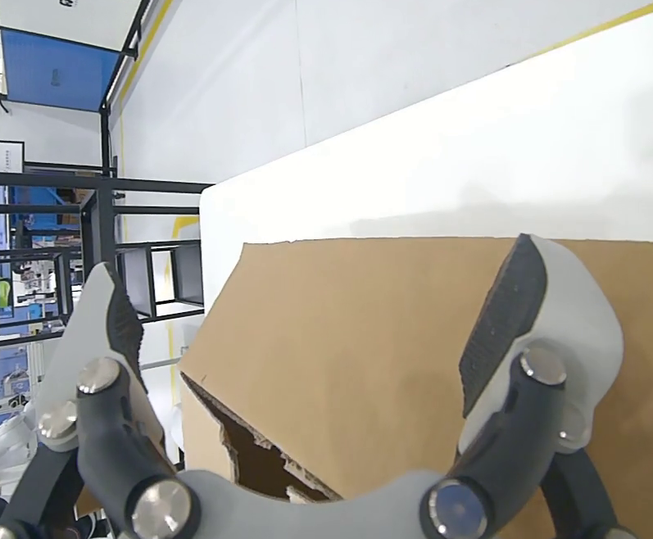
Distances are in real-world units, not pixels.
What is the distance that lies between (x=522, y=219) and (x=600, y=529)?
0.706 ft

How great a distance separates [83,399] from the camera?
0.255ft

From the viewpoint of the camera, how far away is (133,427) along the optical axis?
0.076m

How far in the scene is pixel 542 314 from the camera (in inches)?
3.16

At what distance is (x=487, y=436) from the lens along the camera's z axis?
71 mm

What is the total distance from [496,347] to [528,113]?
0.701 feet

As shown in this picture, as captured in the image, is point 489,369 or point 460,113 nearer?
point 489,369

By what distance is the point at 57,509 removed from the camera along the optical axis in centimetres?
7.5

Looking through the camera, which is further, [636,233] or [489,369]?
[636,233]

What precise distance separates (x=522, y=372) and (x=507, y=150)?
0.222 meters

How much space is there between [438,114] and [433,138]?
0.064 feet

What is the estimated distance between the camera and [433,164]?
0.306m

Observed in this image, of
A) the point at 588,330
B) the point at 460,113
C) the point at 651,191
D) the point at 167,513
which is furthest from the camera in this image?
the point at 460,113

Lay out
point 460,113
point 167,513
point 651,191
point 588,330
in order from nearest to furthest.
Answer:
point 167,513
point 588,330
point 651,191
point 460,113

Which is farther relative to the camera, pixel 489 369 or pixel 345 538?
pixel 489 369

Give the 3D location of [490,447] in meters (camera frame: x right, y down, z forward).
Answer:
(0.027, 0.030, 0.069)

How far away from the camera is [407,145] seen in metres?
0.325

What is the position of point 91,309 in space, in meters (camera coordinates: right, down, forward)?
(-0.057, 0.010, 0.098)

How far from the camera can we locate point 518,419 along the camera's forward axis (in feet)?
0.233

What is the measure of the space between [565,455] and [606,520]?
0.012m

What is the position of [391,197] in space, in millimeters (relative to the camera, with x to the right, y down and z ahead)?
(56, -62, 347)

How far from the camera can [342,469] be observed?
177mm

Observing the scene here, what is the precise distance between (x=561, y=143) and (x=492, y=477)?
8.95 inches
